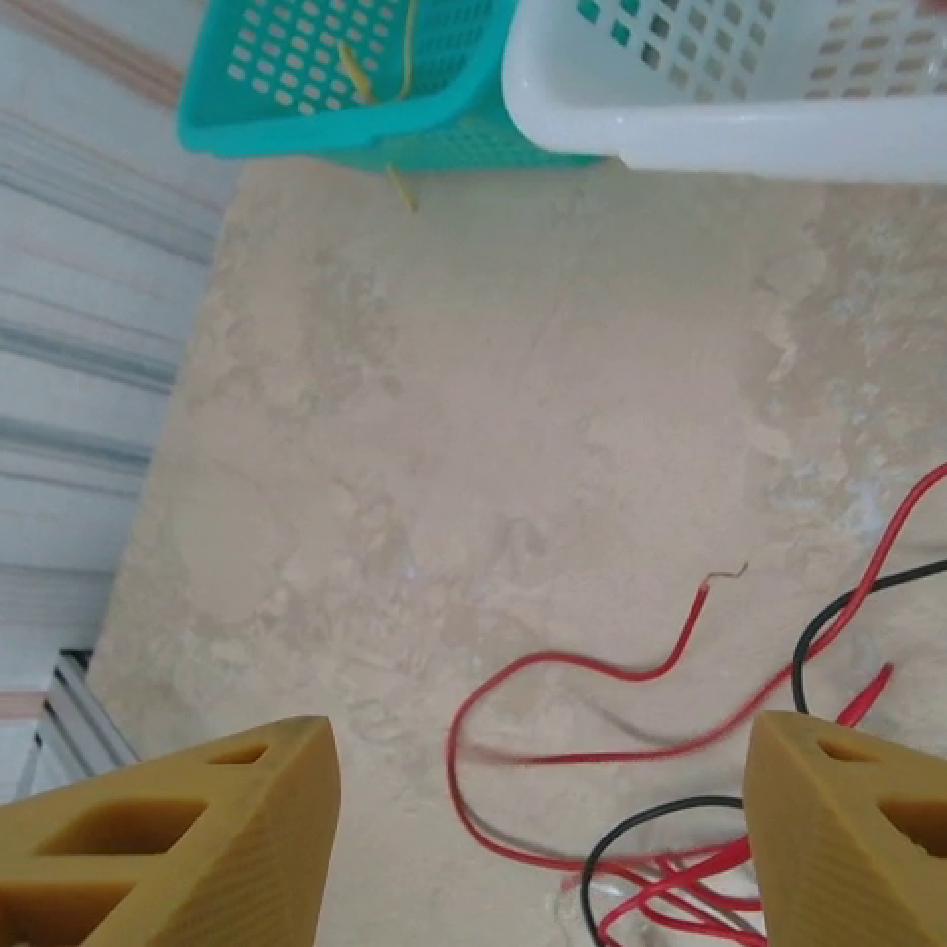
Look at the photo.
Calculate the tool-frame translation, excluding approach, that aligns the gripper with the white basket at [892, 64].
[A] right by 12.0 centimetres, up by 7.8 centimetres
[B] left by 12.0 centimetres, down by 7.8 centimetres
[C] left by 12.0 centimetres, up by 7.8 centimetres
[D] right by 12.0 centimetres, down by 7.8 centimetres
[A]

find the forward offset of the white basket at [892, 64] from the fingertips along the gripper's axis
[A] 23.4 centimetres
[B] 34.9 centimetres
[A]

